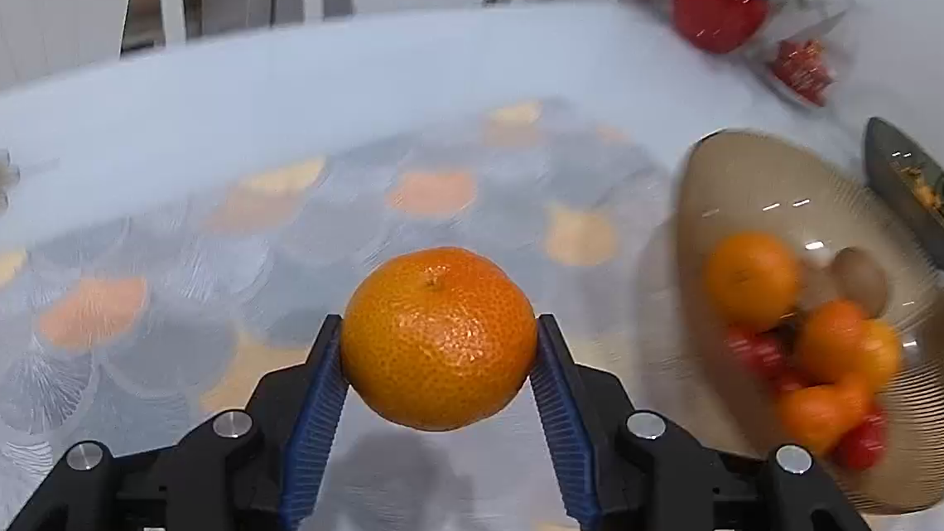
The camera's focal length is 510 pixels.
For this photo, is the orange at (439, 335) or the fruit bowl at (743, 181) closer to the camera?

That would be the orange.

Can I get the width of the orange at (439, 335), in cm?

Maybe 4.3 cm.

